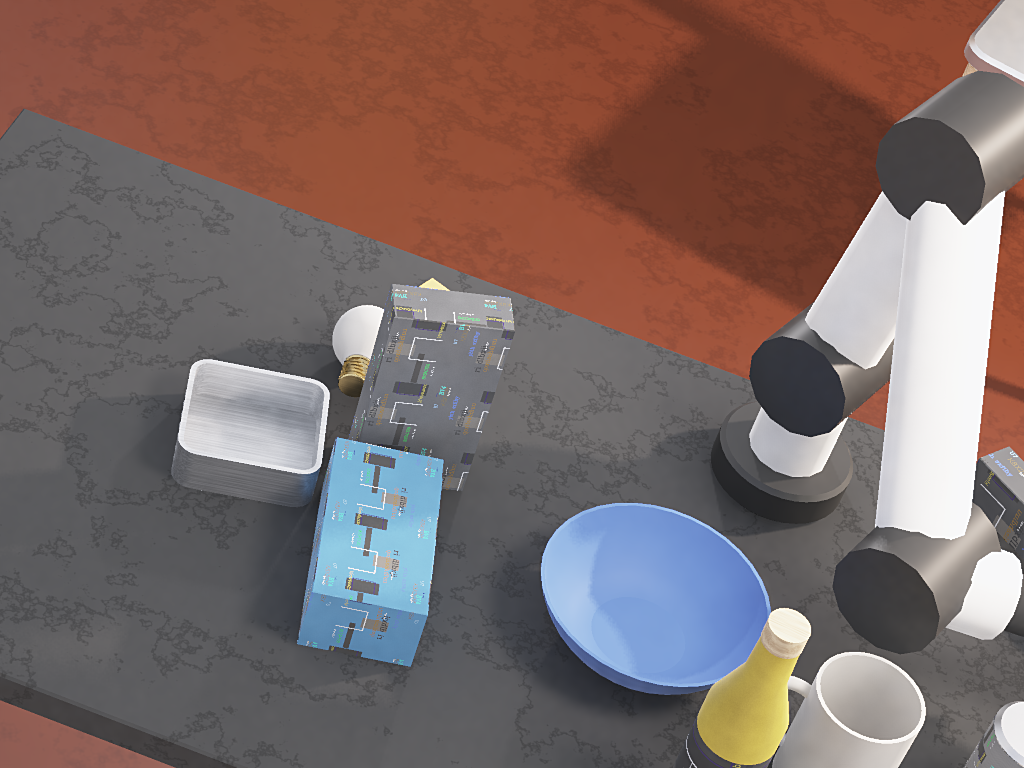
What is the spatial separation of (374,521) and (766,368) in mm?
355

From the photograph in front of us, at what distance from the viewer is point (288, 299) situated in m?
2.045

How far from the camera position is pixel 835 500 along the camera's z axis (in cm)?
199.6

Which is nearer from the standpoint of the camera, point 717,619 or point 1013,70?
point 717,619

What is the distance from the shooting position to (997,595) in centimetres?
177.1

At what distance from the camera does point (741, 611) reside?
1.863m

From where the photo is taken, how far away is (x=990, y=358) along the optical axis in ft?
11.400

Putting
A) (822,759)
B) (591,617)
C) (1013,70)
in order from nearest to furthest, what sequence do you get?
(822,759) < (591,617) < (1013,70)

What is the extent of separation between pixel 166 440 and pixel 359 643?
252 millimetres

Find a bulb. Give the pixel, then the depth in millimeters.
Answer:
[355,345], 1958 millimeters

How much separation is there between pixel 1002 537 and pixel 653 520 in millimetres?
348

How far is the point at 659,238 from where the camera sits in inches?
137.37

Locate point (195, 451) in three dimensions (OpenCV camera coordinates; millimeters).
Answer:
(-246, 52, 1837)

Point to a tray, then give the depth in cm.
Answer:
(251, 433), 191.5 cm

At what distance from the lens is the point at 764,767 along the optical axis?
65.35 inches

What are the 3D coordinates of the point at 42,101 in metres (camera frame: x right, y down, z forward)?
(-0.670, -0.403, 3.373)

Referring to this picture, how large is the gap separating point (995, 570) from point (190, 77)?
6.573ft

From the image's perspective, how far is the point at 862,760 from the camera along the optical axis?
1717 mm

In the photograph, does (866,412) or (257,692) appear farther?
(866,412)
